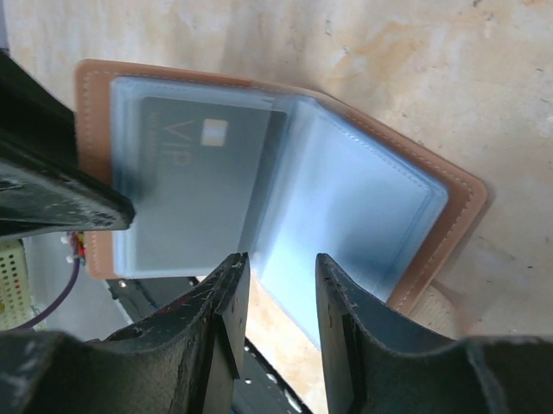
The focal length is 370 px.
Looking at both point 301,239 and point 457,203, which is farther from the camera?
point 301,239

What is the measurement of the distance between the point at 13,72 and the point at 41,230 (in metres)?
0.056

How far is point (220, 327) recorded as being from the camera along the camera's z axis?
0.086 metres

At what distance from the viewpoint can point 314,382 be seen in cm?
19.3

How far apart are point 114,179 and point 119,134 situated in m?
0.019

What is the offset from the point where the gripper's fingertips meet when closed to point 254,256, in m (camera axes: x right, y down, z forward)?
(-0.012, 0.004, 0.041)

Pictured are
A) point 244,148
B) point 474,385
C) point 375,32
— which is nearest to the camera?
point 474,385

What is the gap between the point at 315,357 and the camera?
18.8 centimetres

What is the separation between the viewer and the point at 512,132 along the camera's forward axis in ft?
0.341

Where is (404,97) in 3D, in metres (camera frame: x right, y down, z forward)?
(0.044, -0.037, 0.125)

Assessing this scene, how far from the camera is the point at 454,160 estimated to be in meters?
0.117

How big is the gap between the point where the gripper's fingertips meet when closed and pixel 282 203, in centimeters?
3.2

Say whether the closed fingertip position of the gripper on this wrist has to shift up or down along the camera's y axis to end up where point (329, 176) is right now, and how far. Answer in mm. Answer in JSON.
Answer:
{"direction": "up", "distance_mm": 34}

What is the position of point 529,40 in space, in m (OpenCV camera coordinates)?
(0.068, -0.045, 0.097)

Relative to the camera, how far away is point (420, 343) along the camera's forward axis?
6.6 centimetres

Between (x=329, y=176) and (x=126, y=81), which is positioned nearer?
(x=126, y=81)

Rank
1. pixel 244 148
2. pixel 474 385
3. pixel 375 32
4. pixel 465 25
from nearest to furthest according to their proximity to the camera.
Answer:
pixel 474 385 → pixel 465 25 → pixel 375 32 → pixel 244 148

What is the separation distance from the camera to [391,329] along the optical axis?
7.6cm

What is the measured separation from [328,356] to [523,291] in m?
0.063

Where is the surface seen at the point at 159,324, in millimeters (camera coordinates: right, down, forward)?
(-25, 25, 79)

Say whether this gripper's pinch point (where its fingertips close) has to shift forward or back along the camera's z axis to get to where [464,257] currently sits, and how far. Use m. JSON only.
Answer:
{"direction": "back", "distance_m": 0.027}

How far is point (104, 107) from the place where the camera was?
0.125 m

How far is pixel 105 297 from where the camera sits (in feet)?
1.335

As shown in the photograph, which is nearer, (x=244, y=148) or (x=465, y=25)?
(x=465, y=25)

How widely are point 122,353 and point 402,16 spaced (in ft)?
0.411

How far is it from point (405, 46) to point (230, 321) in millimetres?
102
